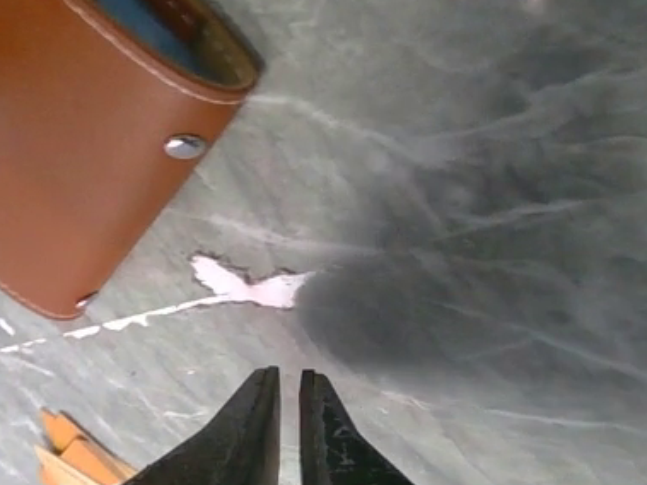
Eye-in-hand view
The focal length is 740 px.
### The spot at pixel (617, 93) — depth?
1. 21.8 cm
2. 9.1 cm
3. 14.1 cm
2

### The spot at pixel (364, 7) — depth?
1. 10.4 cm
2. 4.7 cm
1

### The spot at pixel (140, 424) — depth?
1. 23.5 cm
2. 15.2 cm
1

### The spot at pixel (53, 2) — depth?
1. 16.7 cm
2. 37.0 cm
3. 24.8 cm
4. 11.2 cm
4

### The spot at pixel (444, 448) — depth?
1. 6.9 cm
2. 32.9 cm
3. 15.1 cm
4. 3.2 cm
3

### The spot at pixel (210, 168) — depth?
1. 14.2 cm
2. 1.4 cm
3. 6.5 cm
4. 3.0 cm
1

